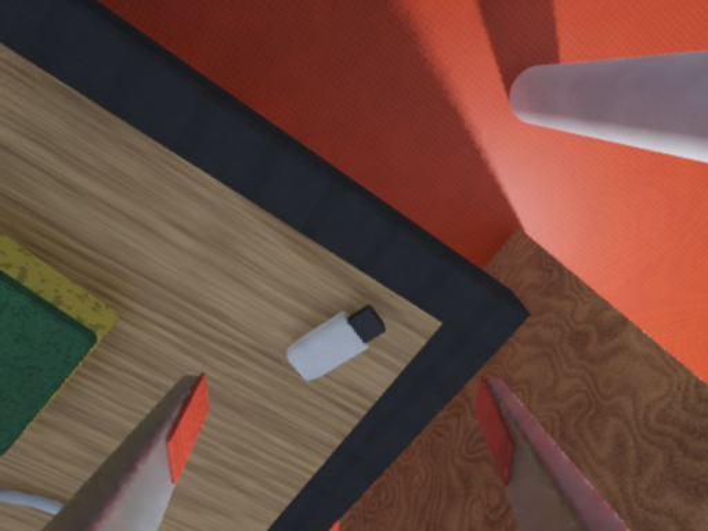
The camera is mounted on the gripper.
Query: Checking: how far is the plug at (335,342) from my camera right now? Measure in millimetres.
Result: Approximately 188 mm.
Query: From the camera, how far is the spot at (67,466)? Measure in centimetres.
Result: Approximately 22.3 cm.
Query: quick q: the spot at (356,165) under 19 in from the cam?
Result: Nope.
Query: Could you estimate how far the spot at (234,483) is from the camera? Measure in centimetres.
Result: Approximately 22.9 cm.
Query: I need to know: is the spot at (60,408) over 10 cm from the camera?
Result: Yep.
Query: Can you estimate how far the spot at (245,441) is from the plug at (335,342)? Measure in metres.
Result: Approximately 0.075 m.
